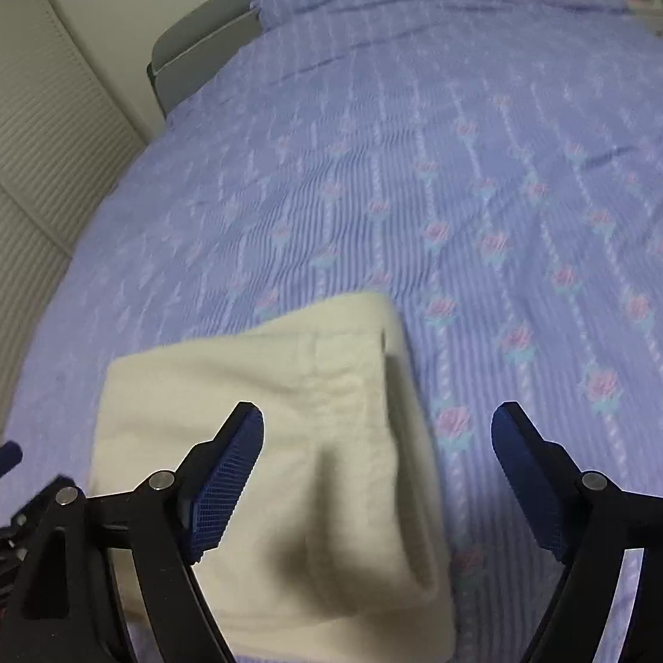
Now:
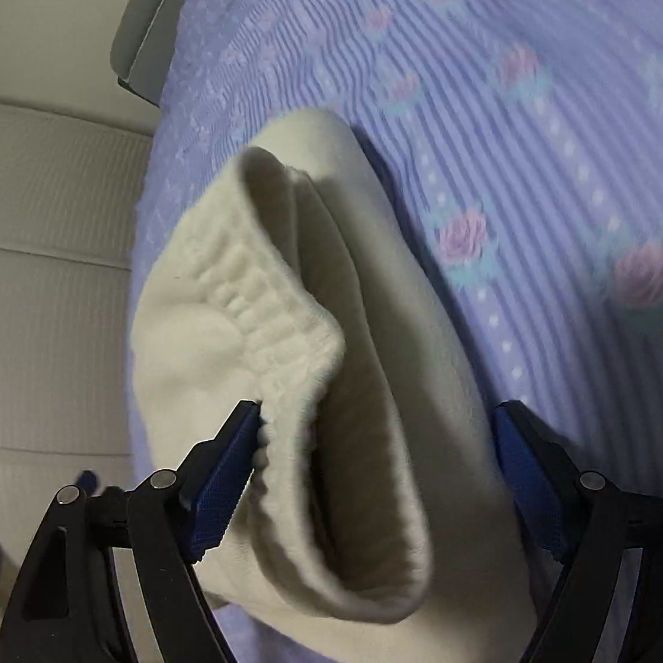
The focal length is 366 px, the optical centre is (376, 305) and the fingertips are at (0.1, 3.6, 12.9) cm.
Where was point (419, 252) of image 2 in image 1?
[424, 420]
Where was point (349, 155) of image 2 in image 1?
[398, 335]
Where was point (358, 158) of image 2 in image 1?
[401, 338]
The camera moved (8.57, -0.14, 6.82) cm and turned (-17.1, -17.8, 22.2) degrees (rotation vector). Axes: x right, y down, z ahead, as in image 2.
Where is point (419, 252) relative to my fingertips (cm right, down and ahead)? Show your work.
Same point in image 1: (424, 420)
Lens distortion: small
Without the rotation = (424, 420) rotated by (17.1, 17.8, -22.2) degrees = (565, 264)
Shift in x = 565 - 419 = 146 px
Pixels from centre = 565 - 376 = 189 px
Depth = (focal length * move right - pixels from centre * move ahead) / shift = (366 * 8.57 - 189 * 6.82) / 146 = (3136.62 - 1288.98) / 146 = 1847.64 / 146 = 12.7 cm
Right of the camera = (x - centre x) * depth / focal length = (419 - 376) * 12.7 / 366 = 1.5 cm
Down from the camera = (y - centre y) * depth / focal length = (252 - 305) * 12.7 / 366 = -1.8 cm
From the fingertips = (right, down, depth) - fingertips = (1.5, -1.8, 12.7) - (0.1, 3.6, 12.9) = (1.4, -5.4, -0.2) cm
If I closed now, would that point be between the fingertips? no
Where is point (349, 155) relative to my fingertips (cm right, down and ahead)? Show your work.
Same point in image 1: (398, 335)
Lens distortion: small
Without the rotation = (398, 335) rotated by (17.1, 17.8, -22.2) degrees = (507, 189)
Shift in x = 507 - 349 = 158 px
Pixels from centre = 507 - 376 = 131 px
Depth = (focal length * move right - pixels from centre * move ahead) / shift = (366 * 8.57 - 131 * 6.82) / 158 = (3136.62 - 893.42) / 158 = 2243.2 / 158 = 14.2 cm
Right of the camera: about -1.1 cm
Down from the camera: about -6.2 cm
From the fingertips = (right, down, depth) - fingertips = (-1.1, -6.2, 14.2) - (0.1, 3.6, 12.9) = (-1.2, -9.8, 1.3) cm
If I closed now, would that point be between the fingertips? no
